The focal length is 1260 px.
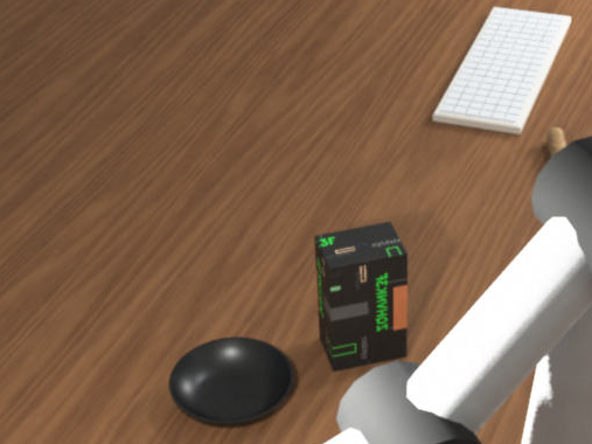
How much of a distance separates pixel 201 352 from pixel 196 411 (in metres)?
0.082

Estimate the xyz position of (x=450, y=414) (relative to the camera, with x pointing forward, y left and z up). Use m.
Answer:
(0.727, -0.089, -0.111)

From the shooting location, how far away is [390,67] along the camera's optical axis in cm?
199.6

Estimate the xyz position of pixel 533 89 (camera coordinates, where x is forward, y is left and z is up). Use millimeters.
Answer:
(1891, -354, 198)

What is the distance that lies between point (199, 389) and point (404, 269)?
268 mm

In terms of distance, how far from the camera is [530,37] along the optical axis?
79.57 inches

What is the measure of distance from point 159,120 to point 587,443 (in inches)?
47.00

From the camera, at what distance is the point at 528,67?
194.6cm

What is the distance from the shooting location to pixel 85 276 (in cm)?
160.0

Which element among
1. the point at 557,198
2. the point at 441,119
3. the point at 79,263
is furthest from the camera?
the point at 441,119

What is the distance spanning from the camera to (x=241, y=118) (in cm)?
189.2

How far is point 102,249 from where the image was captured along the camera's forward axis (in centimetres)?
164.4

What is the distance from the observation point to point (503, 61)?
6.425 ft

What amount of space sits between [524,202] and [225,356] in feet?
1.603

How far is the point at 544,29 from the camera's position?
2.035 m

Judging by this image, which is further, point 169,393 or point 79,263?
point 79,263

